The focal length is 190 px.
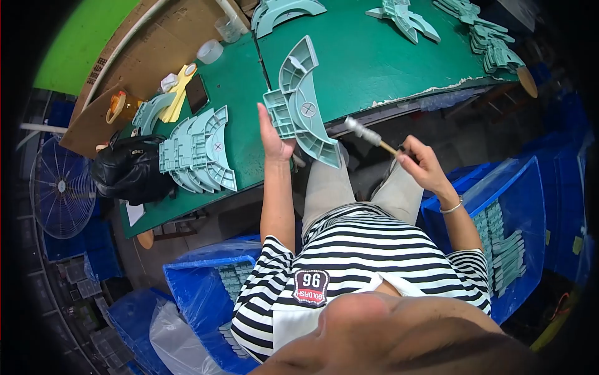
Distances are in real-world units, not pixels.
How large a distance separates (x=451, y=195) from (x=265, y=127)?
0.38 meters

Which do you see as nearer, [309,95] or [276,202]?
[309,95]

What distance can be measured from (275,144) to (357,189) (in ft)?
2.90

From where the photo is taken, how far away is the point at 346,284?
0.23 metres

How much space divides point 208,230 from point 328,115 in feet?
4.58

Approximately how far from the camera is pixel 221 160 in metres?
0.48

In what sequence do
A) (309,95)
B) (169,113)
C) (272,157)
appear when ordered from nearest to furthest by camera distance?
(309,95) → (272,157) → (169,113)

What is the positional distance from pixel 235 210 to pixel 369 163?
101.1 centimetres

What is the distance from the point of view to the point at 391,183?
642 mm

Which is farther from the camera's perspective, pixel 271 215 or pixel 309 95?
pixel 271 215

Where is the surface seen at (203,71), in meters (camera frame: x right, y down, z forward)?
(-0.384, -0.444, 0.539)

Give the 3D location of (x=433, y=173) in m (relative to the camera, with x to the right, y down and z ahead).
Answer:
(0.223, -0.030, 0.285)

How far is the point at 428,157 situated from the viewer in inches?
11.03

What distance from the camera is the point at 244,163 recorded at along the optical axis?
0.51 meters

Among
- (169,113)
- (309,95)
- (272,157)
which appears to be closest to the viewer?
(309,95)

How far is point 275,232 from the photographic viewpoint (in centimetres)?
40.6

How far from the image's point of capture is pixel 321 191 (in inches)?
26.37

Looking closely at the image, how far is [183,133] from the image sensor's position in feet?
1.54

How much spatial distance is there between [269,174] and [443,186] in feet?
1.13

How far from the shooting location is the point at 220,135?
1.605 feet

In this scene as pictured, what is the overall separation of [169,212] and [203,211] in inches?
32.29

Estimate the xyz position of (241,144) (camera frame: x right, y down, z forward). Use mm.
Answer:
(-183, -129, 509)
